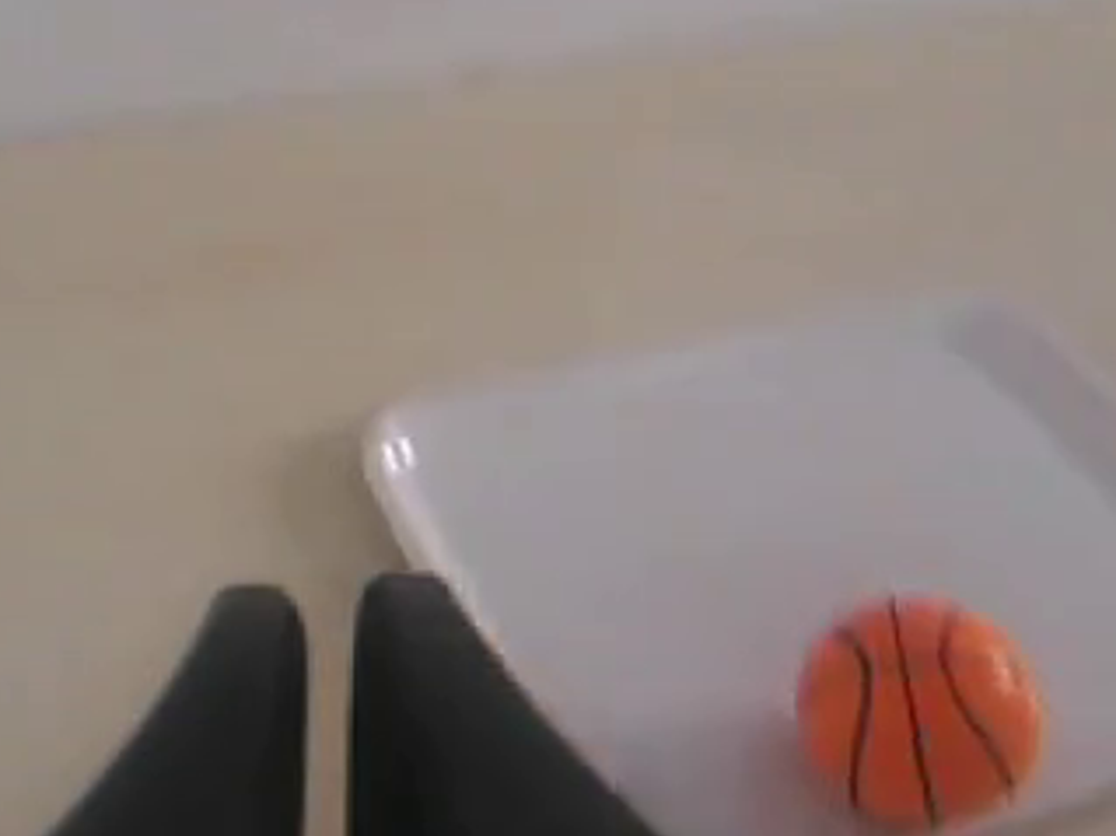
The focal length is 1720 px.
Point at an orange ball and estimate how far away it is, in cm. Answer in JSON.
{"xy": [921, 704], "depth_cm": 43.2}
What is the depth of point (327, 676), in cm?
11.7
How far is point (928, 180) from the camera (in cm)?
70.8
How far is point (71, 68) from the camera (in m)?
0.657
